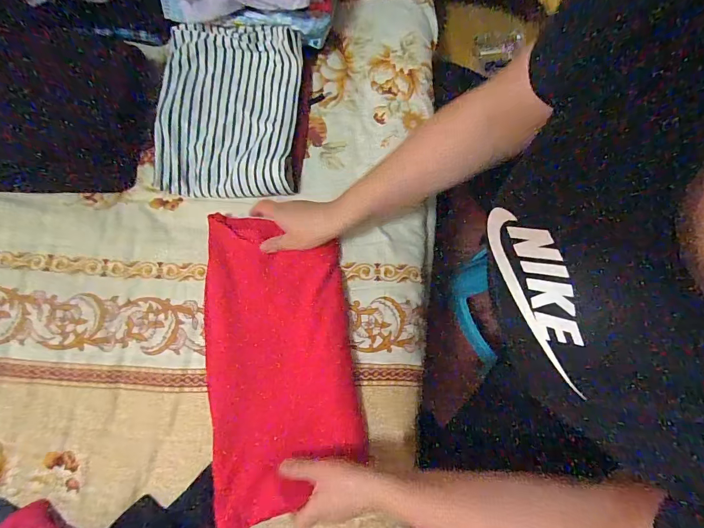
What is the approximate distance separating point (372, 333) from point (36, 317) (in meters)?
0.444

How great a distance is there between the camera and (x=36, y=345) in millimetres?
483

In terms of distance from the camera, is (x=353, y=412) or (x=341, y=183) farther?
(x=341, y=183)

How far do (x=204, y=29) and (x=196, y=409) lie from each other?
530 mm

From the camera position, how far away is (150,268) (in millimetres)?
516

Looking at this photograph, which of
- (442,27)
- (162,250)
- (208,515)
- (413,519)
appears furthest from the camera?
(442,27)

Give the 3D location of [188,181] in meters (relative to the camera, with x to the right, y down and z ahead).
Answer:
(-0.237, -0.119, 0.538)

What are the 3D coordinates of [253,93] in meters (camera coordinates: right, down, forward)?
(-0.145, -0.251, 0.549)

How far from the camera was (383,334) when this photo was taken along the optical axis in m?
0.502

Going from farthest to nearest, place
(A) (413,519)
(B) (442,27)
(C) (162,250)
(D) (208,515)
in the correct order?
(B) (442,27) > (C) (162,250) > (D) (208,515) > (A) (413,519)

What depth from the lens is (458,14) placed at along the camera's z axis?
2.509ft

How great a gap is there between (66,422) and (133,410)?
89 millimetres

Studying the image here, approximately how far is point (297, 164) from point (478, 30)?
0.559 meters

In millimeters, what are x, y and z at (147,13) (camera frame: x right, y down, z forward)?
(-293, -359, 534)

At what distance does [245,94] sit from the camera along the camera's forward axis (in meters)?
0.543

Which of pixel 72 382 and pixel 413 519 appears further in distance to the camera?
pixel 72 382

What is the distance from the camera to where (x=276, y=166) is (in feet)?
1.710

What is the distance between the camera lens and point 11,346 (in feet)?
1.580

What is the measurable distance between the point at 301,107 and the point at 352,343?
1.165ft

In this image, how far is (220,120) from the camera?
542mm

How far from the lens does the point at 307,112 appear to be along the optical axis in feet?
1.838

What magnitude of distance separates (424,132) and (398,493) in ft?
1.256
